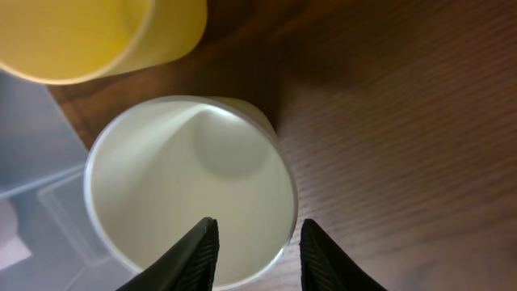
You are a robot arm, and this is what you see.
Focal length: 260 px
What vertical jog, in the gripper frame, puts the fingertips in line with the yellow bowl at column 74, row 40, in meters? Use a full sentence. The up/down move of the end effector in its own frame that lines it up with the yellow bowl at column 74, row 40 is 0.065 meters up.
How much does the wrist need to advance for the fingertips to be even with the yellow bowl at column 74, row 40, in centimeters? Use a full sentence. In the gripper's forward direction, the gap from the tips to the yellow bowl at column 74, row 40 measures 5.2 centimeters.
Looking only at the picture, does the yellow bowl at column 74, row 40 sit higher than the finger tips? Yes.
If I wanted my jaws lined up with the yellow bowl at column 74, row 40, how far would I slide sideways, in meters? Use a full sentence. The lateral offset of the yellow bowl at column 74, row 40 from the gripper fingertips is 0.081 meters left.
